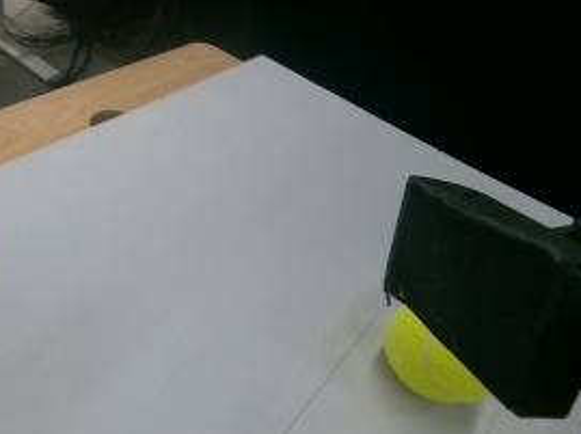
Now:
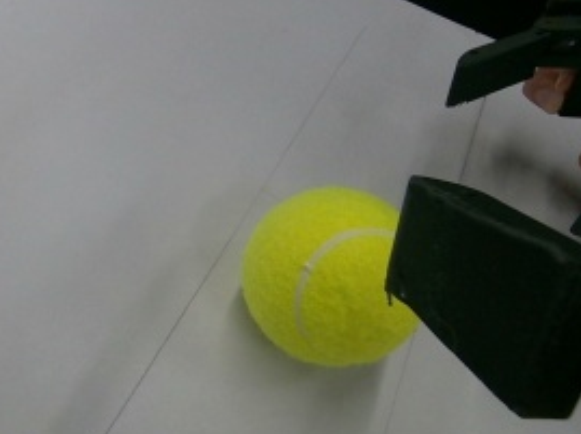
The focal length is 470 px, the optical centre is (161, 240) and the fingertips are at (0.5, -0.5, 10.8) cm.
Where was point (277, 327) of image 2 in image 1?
[410, 366]
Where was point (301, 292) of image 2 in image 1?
[428, 345]
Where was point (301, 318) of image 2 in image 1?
[427, 361]
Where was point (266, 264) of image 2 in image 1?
[406, 328]
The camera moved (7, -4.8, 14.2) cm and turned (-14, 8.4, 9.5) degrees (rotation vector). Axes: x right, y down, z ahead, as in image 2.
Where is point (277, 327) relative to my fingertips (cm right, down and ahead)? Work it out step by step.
Same point in image 1: (410, 366)
Lens distortion: small
Corrected for the turn = (410, 366) rotated by (14, -8.4, -9.5) degrees = (329, 211)
Shift in y = 211 - 327 = -116 px
Pixels from centre = 211 - 240 = -29 px
Depth = (focal length * move down - pixels from centre * move ahead) / shift = (470 * (-4.8) - (-29) * 14.2) / (-116) = (-2256 - (-411.8)) / (-116) = -1844.2 / (-116) = 15.9 cm
Right of the camera = (x - centre x) * depth / focal length = (277 - 161) * 15.9 / 470 = 3.9 cm
Down from the camera = (y - centre y) * depth / focal length = (327 - 240) * 15.9 / 470 = 2.9 cm
Offset = (right, down, depth) - fingertips = (3.9, 2.9, 15.9) - (0.5, -0.5, 10.8) = (3.4, 3.4, 5.1) cm
Would closing now pinch that exact spot? no
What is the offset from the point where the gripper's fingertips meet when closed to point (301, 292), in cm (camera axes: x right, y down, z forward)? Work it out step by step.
Same point in image 1: (428, 345)
Lens distortion: small
Corrected for the turn = (428, 345) rotated by (14, -8.4, -9.5) degrees = (344, 190)
Shift in y = 190 - 292 = -102 px
Pixels from centre = 190 - 240 = -50 px
Depth = (focal length * move down - pixels from centre * move ahead) / shift = (470 * (-4.8) - (-50) * 14.2) / (-102) = (-2256 - (-710)) / (-102) = -1546 / (-102) = 15.2 cm
Right of the camera = (x - centre x) * depth / focal length = (301 - 161) * 15.2 / 470 = 4.5 cm
Down from the camera = (y - centre y) * depth / focal length = (292 - 240) * 15.2 / 470 = 1.7 cm
Offset = (right, down, depth) - fingertips = (4.5, 1.7, 15.2) - (0.5, -0.5, 10.8) = (4.0, 2.2, 4.4) cm
Would closing now pinch that exact spot? no
